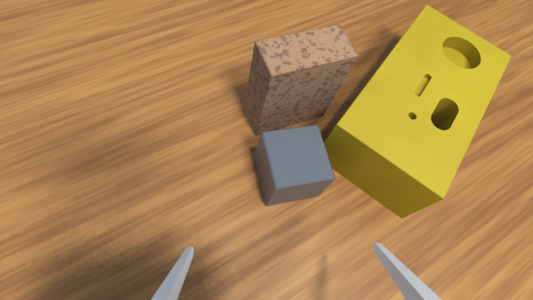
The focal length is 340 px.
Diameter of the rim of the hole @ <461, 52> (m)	0.028 metres
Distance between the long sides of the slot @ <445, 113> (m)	0.013 metres
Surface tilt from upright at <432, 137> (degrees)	90°
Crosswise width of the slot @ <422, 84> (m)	0.005 metres
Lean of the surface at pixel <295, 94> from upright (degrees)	0°
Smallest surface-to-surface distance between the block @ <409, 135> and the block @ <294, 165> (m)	0.006 metres
